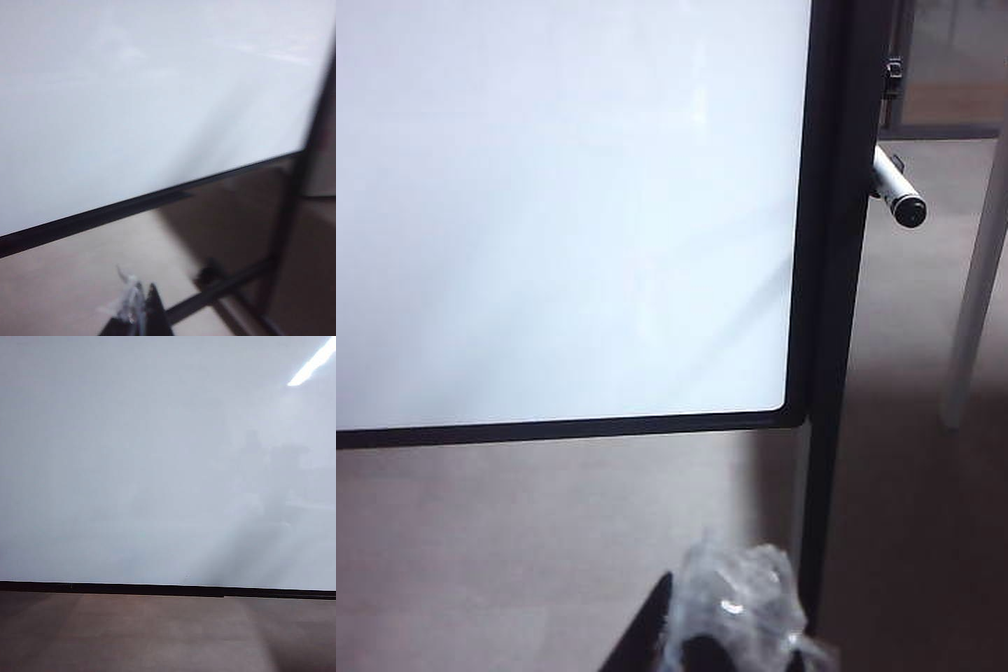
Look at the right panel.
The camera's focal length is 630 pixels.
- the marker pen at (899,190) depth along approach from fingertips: 25.8cm
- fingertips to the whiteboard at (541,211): 29.9cm
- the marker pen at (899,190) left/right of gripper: Right
